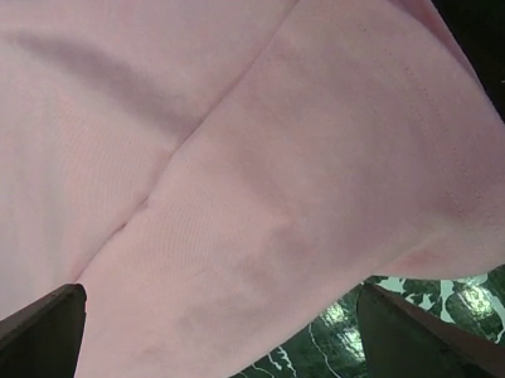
The lateral offset of the pink cloth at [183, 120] from the gripper fingertips is 19 millimetres to the left.
Moving straight along its axis, the tool tip reaches the level of the pink cloth after 116 millimetres.
